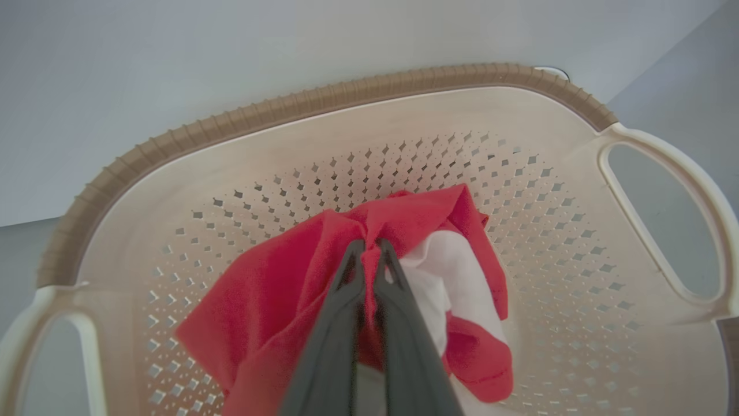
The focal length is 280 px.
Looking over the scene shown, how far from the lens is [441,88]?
0.180m

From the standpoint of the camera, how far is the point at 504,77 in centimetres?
17.6

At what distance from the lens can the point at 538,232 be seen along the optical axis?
0.797ft

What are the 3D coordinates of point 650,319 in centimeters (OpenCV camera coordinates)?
(18.1, 6.3, 17.1)

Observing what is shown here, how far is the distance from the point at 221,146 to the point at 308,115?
0.053 meters

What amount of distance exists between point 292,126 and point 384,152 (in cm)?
7.2

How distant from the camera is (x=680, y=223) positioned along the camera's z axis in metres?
0.344

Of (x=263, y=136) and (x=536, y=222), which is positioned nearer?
(x=263, y=136)

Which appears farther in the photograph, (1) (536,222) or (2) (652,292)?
(1) (536,222)

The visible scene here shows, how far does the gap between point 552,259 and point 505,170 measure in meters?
0.086

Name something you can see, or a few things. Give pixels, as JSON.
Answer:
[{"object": "red clothes", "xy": [323, 254]}]

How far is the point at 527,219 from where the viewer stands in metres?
0.249

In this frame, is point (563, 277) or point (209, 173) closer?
point (209, 173)

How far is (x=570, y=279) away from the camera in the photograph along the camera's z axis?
0.732 feet

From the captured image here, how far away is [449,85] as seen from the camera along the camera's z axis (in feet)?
0.586

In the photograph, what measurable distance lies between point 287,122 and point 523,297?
0.253m

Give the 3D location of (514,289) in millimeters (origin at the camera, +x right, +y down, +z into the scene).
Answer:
(138, 65, 266)

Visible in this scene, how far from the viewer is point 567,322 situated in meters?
0.225
